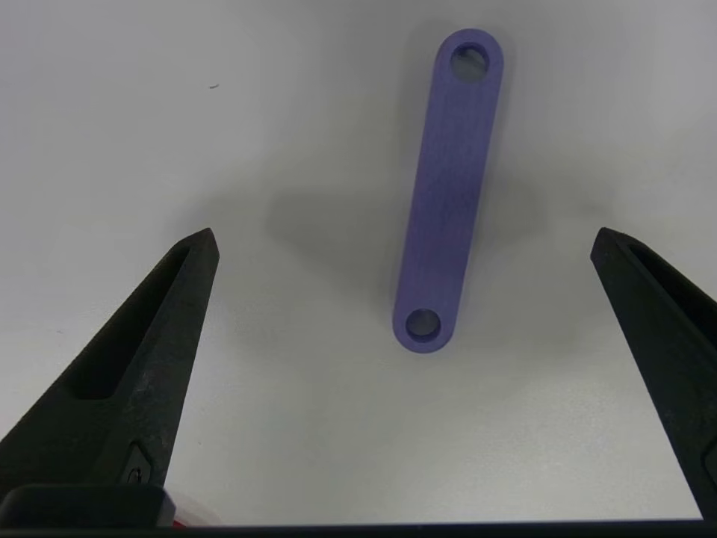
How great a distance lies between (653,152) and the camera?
0.429 ft

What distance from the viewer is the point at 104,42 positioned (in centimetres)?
13.9

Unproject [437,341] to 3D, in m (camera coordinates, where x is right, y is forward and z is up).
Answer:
(0.023, 0.138, -0.021)

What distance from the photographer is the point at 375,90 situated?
0.135 m

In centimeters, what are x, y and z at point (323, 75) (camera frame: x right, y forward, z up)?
(-1.0, 13.5, 5.4)

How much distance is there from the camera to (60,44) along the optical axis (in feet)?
0.461

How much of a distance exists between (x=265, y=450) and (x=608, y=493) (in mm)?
110

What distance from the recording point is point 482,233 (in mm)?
139

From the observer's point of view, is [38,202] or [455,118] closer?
[455,118]

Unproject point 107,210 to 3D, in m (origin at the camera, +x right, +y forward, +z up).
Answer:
(-0.076, 0.148, 0.018)

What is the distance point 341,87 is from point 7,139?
103mm

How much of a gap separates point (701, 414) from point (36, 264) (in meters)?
0.178

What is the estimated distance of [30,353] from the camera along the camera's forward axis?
15.9cm

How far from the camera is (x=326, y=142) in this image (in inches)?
5.45

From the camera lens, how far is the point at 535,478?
0.150 metres

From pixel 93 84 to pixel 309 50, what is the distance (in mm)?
65

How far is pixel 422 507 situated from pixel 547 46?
14.4 centimetres

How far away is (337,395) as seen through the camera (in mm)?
151

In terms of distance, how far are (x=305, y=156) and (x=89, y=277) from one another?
7.8 centimetres
